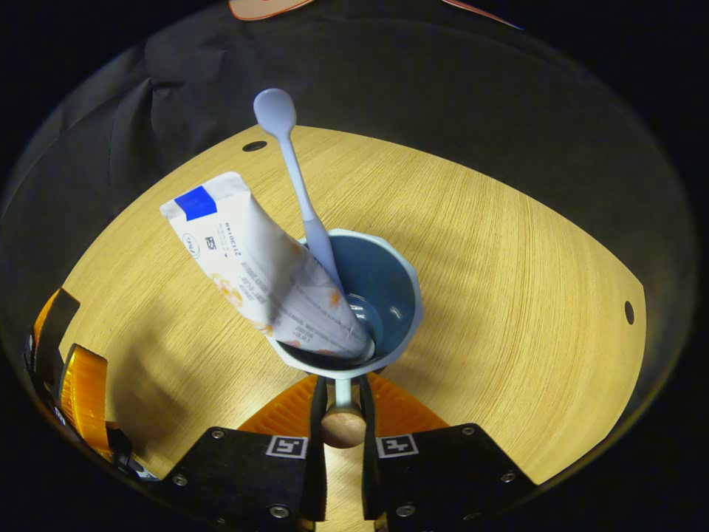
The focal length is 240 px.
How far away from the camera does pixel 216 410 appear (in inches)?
6.41

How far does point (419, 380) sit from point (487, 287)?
0.464 feet

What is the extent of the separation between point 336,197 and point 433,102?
0.26m

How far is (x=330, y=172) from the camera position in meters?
0.37

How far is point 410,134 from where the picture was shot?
14.97 inches

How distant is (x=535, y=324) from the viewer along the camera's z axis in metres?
0.22

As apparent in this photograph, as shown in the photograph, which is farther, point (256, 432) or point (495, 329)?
point (495, 329)

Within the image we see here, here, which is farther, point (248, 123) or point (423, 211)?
point (248, 123)

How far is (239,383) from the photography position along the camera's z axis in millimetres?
183

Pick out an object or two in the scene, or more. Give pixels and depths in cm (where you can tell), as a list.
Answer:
- white toothpaste tube (255,256)
- pale blue cup (410,284): 11.3 cm
- light blue toothbrush (301,193)

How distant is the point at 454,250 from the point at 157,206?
0.54 meters

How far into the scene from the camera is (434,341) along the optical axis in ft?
0.70

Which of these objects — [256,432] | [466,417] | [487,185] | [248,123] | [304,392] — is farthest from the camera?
[248,123]

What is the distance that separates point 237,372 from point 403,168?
1.371 feet

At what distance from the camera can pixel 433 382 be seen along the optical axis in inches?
7.41

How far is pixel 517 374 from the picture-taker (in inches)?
7.24

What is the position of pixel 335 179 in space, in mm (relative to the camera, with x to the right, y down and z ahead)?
(-28, -158, 357)

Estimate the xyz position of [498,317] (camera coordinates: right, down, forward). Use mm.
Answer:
(161, 63, 224)
